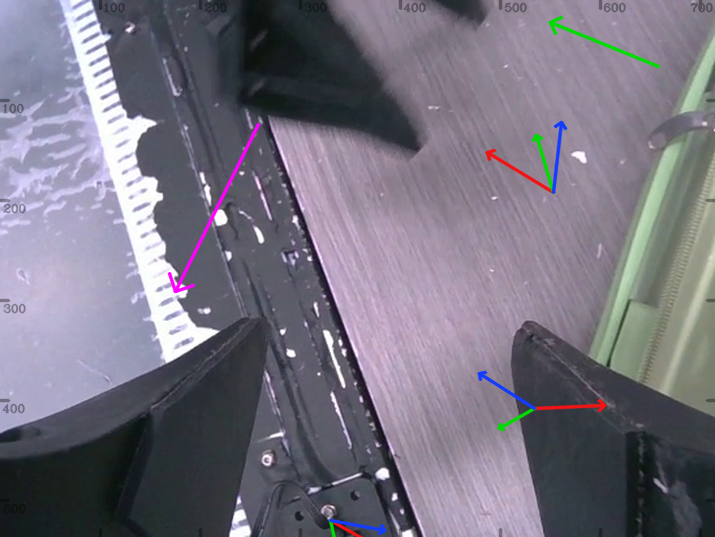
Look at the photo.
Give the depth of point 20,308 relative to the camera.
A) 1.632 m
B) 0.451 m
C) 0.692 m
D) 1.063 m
B)
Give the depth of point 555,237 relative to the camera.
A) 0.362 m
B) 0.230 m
A)
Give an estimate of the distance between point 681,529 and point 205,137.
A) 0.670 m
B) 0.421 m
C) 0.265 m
B)
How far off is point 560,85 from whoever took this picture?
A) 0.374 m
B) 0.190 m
A)
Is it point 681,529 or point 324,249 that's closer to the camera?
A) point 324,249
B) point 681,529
B)
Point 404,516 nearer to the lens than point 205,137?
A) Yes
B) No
A)
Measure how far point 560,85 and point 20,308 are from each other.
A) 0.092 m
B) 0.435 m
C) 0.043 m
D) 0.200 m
B)
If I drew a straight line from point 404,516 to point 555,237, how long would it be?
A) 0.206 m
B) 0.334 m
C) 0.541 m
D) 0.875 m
A)
